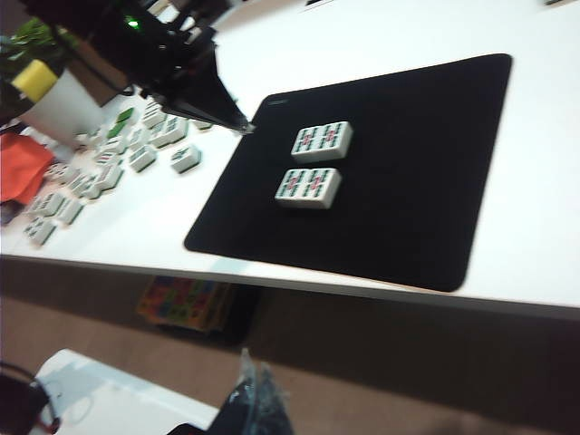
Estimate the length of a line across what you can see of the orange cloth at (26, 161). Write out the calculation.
Actual size ≈ 16.1 cm
Edge pixels: (26, 136), (26, 203)
Size in the image = 203 - 136 = 67 px
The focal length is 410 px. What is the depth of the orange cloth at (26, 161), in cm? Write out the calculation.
Distance from the camera = focal length · actual size / size in the image = 410 · 16.1 / 67 = 98.5 cm
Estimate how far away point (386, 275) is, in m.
0.370
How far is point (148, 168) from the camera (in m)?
0.741
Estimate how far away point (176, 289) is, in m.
1.521
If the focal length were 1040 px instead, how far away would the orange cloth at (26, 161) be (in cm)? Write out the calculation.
Distance from the camera = focal length · actual size / size in the image = 1040 · 16.1 / 67 = 249.9 cm
